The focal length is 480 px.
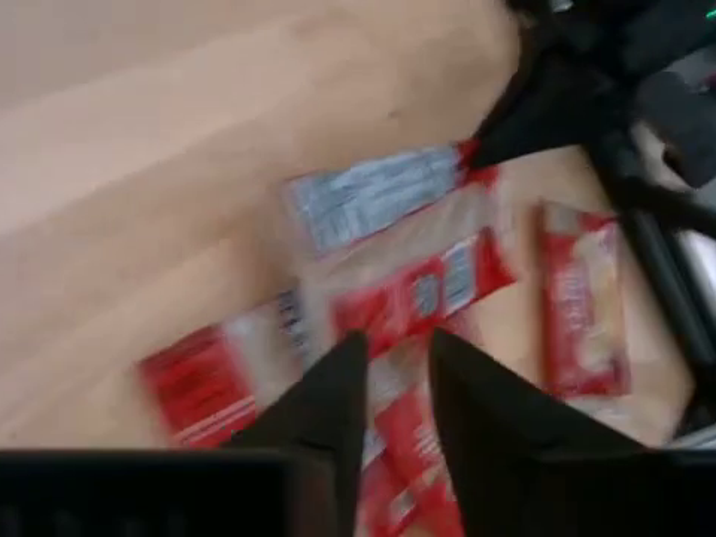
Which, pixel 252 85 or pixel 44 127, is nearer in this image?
pixel 44 127

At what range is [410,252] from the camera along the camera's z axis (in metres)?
0.28

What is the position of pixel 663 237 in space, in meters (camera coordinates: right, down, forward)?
(0.297, -0.030, 0.471)

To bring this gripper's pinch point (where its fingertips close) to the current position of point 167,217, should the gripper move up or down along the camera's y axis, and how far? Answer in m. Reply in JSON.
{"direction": "up", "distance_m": 0.046}

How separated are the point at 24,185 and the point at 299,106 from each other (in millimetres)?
150

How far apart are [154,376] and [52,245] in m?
0.07

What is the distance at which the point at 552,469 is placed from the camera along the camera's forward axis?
52 mm

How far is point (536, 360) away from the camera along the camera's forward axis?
368 millimetres

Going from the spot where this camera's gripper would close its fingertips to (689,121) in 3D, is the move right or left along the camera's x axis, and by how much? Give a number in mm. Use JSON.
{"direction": "right", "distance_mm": 136}

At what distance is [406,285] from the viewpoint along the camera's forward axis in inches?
10.82

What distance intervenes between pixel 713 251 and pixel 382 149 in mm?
453

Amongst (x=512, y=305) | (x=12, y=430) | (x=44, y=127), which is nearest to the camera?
(x=12, y=430)

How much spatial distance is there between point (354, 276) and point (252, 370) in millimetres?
70

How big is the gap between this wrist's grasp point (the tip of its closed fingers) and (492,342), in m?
0.25

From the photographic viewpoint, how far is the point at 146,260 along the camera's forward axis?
9.01 inches

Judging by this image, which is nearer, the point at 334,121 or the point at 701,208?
the point at 334,121

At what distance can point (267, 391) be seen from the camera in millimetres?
238

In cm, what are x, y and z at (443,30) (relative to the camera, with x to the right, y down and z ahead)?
(6.6, -18.3, 37.2)

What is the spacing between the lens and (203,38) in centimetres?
26.4

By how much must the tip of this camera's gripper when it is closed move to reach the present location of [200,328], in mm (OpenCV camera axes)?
(-87, 10, 128)

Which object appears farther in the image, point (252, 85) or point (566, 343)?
point (566, 343)

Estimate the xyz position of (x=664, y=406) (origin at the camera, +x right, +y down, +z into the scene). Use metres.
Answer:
(0.293, 0.132, 0.459)

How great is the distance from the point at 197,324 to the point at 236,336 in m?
0.02

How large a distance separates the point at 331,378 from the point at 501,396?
2.7cm

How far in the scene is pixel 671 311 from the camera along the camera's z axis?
0.48 metres

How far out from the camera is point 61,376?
20.2 cm

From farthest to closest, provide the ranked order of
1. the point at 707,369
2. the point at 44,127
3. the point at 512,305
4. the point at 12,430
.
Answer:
1. the point at 707,369
2. the point at 512,305
3. the point at 44,127
4. the point at 12,430
